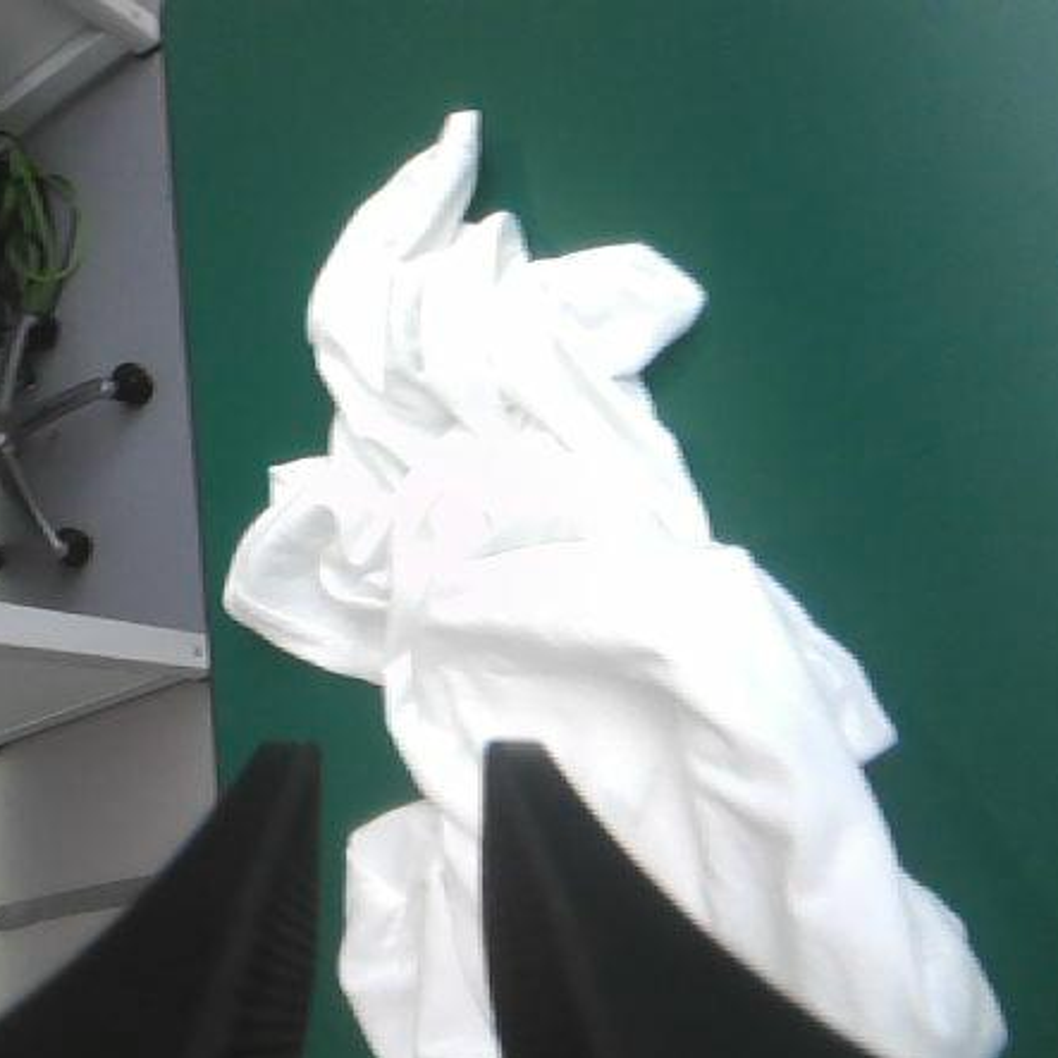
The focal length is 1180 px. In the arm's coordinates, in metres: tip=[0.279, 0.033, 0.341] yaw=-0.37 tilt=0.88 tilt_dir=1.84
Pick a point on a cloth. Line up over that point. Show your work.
Cloth: at (493, 550)
Where the gripper would land: (981, 845)
Offset right in the picture ≈ -0.124 m
Offset up in the picture ≈ 0.099 m
Picture right, in the arm's axes = (cos(yaw), sin(yaw)) = (cos(-0.37), sin(-0.37)) = (0.932, -0.362)
Picture up, in the arm's axes = (-sin(yaw), cos(yaw)) = (0.362, 0.932)
Move = offset right × picture right + offset up × picture up = -0.124 × (0.932, -0.362) + 0.099 × (0.362, 0.932) = (-0.080, 0.137) m
New position = tip + move = (0.279, 0.033) + (-0.080, 0.137) = (0.199, 0.170) m
Distance to move = √((-0.080)² + 0.137²) = 0.159 m
Lined up before moving (within 0.02 m)? 0.159 ≥ 0.02, so no
